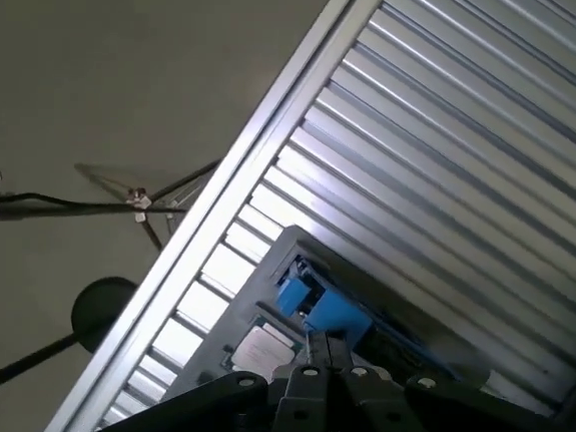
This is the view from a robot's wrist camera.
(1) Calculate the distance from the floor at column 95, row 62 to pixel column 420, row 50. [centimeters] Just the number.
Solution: 113.6
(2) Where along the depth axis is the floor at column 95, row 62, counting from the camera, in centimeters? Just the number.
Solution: 118.2
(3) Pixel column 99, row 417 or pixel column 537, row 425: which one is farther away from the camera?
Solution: pixel column 99, row 417
